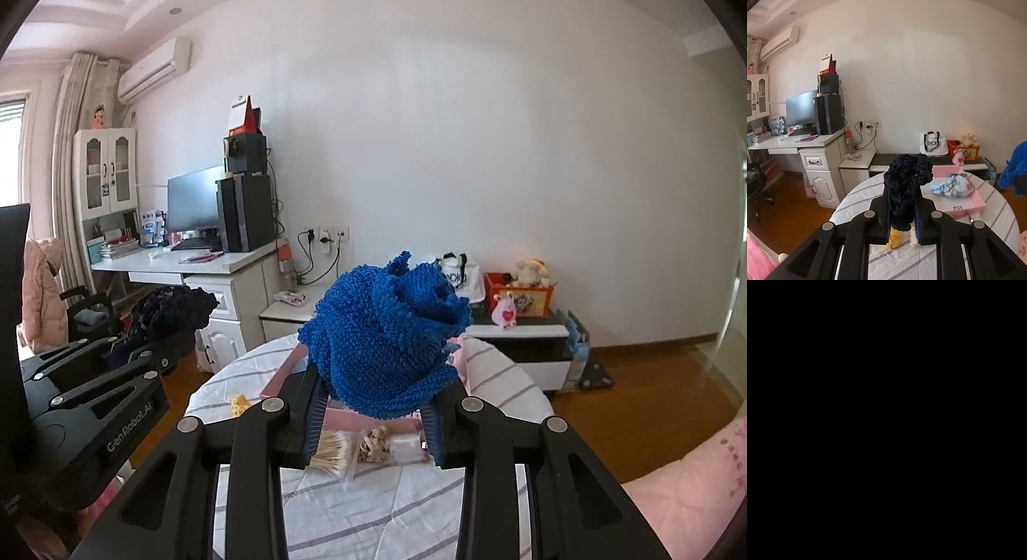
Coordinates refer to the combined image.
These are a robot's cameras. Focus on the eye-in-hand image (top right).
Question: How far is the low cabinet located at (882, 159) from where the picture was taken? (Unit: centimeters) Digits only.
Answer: 158.1

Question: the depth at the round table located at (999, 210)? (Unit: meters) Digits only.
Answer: 0.296

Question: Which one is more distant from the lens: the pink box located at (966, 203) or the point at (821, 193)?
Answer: point at (821, 193)

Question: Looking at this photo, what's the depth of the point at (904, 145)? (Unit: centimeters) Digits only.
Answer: 173.7

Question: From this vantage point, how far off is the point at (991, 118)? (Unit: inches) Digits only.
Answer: 58.6

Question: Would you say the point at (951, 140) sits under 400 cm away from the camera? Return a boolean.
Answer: True

